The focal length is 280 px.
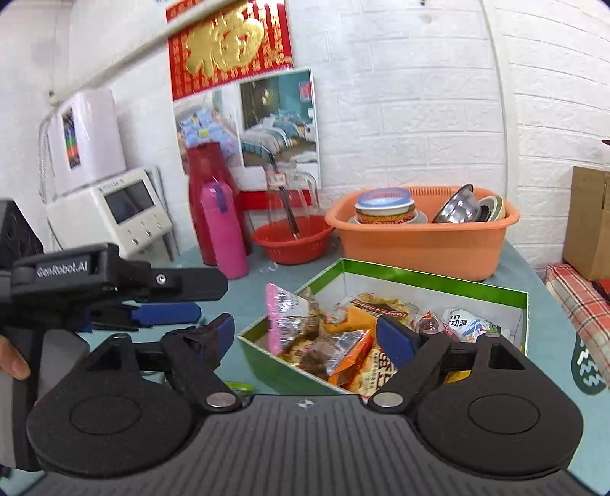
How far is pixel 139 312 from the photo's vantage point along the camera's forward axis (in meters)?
0.190

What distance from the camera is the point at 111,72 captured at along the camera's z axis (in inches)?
24.98

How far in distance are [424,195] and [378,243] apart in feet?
0.832

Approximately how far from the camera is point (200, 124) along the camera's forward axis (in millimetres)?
641

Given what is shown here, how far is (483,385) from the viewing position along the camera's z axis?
0.179 ft

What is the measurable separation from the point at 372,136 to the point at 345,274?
13.09 inches

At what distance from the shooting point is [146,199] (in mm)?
722

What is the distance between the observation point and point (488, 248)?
0.361 metres

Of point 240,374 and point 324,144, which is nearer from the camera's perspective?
point 240,374

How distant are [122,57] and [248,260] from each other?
0.752 metres

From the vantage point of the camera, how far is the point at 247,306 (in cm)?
46.1

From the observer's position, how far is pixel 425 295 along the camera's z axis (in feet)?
1.138

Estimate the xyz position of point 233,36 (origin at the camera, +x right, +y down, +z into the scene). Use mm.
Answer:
(-178, -515, 535)

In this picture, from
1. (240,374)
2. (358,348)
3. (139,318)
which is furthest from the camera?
(240,374)

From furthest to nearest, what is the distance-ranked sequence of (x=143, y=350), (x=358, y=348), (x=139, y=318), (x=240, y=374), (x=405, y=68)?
(x=405, y=68), (x=240, y=374), (x=358, y=348), (x=139, y=318), (x=143, y=350)

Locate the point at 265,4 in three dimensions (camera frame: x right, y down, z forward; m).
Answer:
(-0.098, -0.575, 0.483)

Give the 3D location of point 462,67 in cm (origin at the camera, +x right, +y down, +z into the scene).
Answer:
(33.2, -38.7, 45.0)

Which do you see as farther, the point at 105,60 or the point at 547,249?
the point at 105,60

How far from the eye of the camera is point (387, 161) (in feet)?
1.930

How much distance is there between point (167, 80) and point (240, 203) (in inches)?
17.02

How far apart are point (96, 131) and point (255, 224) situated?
536 mm

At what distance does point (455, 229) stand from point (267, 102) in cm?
47.9

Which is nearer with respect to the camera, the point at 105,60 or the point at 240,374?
the point at 240,374
